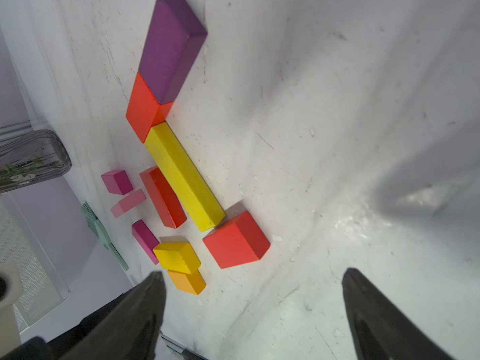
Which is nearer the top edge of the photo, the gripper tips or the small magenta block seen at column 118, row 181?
the small magenta block seen at column 118, row 181
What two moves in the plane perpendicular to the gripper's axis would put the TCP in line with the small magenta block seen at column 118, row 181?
left by 17.9 centimeters; down by 7.7 centimeters
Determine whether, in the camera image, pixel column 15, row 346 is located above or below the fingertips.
below
